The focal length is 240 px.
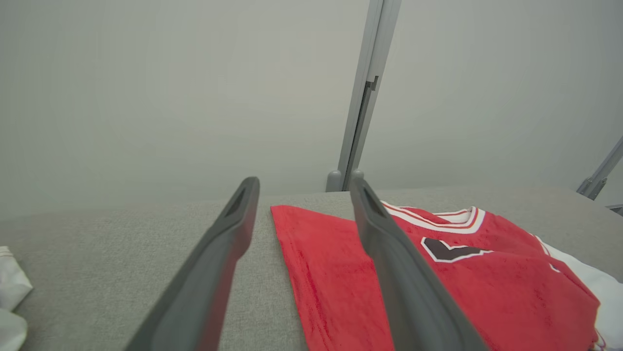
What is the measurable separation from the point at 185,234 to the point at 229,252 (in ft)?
0.809

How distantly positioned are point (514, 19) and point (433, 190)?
0.494 metres

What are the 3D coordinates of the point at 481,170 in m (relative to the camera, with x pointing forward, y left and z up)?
(0.773, -0.567, -0.004)

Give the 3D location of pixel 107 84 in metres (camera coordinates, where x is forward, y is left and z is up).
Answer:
(0.471, 0.411, 0.173)

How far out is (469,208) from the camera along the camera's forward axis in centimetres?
35.8

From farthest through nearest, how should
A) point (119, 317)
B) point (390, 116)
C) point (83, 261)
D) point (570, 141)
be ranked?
point (570, 141)
point (390, 116)
point (83, 261)
point (119, 317)

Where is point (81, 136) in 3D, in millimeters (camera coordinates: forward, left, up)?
(514, 510, 74)

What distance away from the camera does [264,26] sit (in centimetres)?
46.7

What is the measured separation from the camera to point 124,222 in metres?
0.289

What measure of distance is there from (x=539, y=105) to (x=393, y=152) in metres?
0.461

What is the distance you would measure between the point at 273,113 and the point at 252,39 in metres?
0.159

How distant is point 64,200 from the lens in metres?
0.585

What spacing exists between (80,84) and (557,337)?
0.772m

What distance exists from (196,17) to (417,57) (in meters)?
0.479

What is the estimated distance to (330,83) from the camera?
54.8cm

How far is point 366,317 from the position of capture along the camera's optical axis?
177 mm

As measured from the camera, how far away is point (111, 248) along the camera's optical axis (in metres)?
0.252

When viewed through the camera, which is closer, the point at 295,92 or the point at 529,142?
the point at 295,92

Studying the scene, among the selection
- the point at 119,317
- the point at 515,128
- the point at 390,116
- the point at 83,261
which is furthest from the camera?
the point at 515,128

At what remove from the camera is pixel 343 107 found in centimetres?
58.4

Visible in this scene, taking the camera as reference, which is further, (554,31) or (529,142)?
(529,142)

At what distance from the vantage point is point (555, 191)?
1.468 ft

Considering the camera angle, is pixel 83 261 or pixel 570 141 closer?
pixel 83 261
